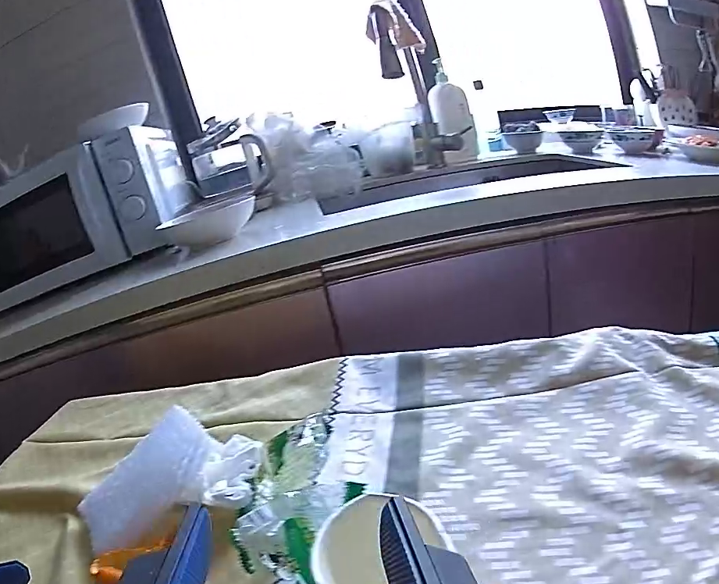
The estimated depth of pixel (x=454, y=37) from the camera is 1.248 m.
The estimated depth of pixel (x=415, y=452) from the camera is 0.307 m.
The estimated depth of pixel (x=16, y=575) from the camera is 0.189 m.
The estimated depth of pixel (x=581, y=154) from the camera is 1.074 m.
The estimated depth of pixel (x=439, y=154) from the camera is 1.120 m.
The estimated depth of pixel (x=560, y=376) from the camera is 0.345 m.
